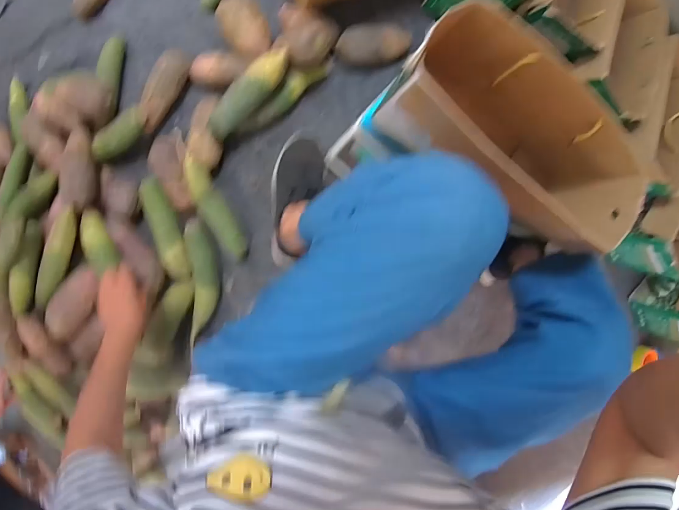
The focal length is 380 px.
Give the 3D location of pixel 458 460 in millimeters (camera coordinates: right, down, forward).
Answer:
(146, 272, 421)

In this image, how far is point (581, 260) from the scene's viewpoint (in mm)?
510

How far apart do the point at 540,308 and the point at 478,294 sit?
32.9 cm

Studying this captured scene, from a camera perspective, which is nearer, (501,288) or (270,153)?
(270,153)

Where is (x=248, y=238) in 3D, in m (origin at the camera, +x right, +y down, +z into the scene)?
(-0.176, -0.031, 0.719)

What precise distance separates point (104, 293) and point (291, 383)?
33.9 cm

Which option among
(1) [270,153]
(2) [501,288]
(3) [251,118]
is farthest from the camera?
(2) [501,288]

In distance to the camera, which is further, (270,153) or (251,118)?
(270,153)

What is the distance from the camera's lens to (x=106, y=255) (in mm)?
607

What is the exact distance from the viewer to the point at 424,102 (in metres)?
0.373

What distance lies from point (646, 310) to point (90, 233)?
1.337 meters

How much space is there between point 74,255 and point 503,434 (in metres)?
0.767

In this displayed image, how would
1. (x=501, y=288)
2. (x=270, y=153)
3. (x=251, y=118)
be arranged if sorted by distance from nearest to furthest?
(x=251, y=118) → (x=270, y=153) → (x=501, y=288)

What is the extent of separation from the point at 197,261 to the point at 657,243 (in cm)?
94.6

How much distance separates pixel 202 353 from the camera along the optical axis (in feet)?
1.367

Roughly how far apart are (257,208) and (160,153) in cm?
21.8

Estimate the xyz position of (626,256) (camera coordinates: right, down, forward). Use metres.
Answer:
(0.683, 0.021, 0.716)

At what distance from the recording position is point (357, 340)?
32.3 centimetres

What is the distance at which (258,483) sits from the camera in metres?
0.227

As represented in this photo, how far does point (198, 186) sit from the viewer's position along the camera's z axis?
2.093 feet

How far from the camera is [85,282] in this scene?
1.917 ft

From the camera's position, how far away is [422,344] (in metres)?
0.774
